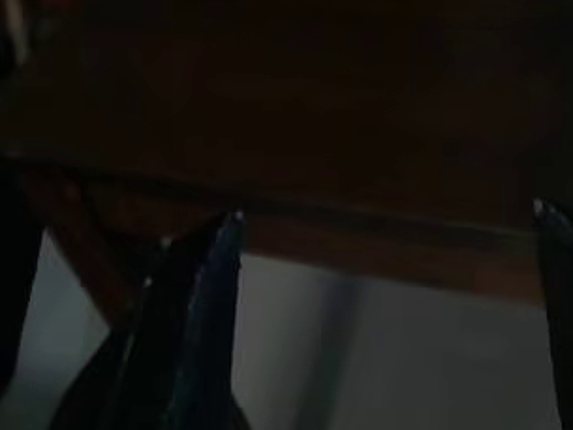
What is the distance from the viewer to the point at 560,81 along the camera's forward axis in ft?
1.05

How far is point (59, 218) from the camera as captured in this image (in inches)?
14.94

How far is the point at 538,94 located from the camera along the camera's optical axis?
319mm

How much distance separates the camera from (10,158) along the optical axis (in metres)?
0.36

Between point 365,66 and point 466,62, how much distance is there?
4.7cm

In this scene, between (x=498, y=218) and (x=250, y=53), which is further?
(x=250, y=53)

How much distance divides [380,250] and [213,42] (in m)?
0.15

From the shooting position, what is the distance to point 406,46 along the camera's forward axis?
0.35 metres

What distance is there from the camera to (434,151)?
1.014 ft

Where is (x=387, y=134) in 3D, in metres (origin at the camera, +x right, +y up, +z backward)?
(0.043, 0.034, -0.320)

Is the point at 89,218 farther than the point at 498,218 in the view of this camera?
Yes

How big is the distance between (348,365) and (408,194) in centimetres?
68.0

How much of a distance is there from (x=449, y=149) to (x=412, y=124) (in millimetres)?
22

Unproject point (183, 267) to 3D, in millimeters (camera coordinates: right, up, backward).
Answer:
(-12, -6, -94)

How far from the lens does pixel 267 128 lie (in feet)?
1.11

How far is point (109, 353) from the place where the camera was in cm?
8.3

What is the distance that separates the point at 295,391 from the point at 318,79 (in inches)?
25.59

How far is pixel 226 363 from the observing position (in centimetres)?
9.9

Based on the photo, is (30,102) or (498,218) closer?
(498,218)

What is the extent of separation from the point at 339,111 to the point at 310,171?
3.7 centimetres

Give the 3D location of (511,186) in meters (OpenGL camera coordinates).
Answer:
(0.086, 0.011, -0.289)
